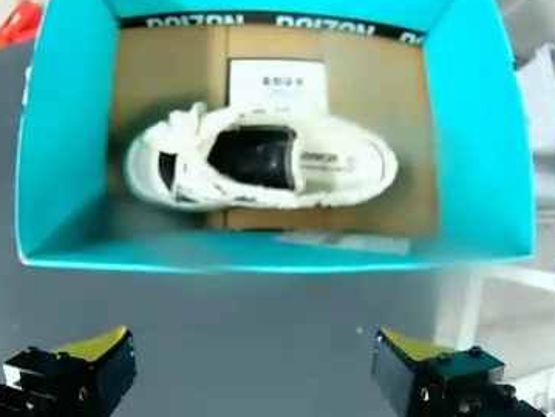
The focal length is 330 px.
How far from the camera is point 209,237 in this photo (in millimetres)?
301

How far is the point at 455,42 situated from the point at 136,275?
0.44 m

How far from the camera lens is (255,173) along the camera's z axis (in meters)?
0.28

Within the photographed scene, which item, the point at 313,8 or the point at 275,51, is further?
the point at 275,51

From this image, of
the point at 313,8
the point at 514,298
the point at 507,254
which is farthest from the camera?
the point at 514,298

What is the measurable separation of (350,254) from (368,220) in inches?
5.17

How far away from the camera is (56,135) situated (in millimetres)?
226

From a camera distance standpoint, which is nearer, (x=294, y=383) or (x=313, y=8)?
(x=313, y=8)

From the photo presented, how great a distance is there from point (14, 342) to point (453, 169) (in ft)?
1.99

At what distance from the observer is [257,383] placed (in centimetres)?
34.3

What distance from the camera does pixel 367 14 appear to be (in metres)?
0.32

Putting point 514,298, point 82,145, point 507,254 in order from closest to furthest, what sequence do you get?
point 507,254 → point 82,145 → point 514,298

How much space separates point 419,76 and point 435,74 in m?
0.02

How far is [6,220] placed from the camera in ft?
1.06

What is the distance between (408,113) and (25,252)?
40.6 centimetres

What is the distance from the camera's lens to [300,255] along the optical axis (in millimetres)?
222

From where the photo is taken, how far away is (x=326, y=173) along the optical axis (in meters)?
0.32

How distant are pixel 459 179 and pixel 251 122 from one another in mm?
230

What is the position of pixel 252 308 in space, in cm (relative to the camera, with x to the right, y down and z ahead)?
(-2.6, 10.8, 34.5)

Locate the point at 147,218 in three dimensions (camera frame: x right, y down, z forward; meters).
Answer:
(-0.139, 0.010, 0.333)

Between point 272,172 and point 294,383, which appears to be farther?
point 294,383

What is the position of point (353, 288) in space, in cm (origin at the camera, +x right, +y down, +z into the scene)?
(8.5, 8.8, 35.3)

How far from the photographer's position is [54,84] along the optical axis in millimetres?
215
